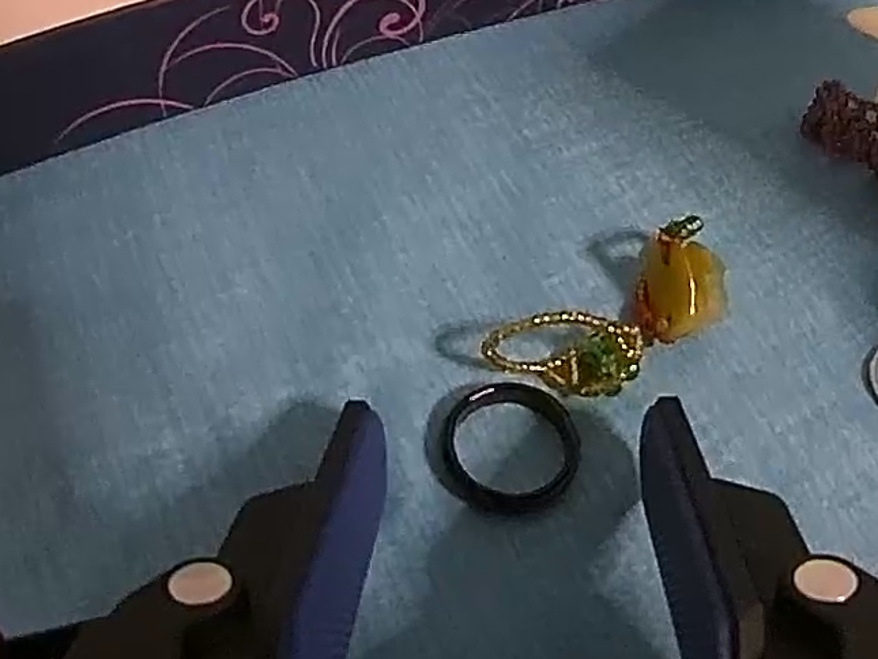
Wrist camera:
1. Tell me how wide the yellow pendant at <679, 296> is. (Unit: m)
A grasp on the yellow pendant at <679, 296> requires a jaw opening of about 0.017 metres.
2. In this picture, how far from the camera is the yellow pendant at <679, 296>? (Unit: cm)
From the viewpoint of this photo, the yellow pendant at <679, 296> is 14.3 centimetres away.
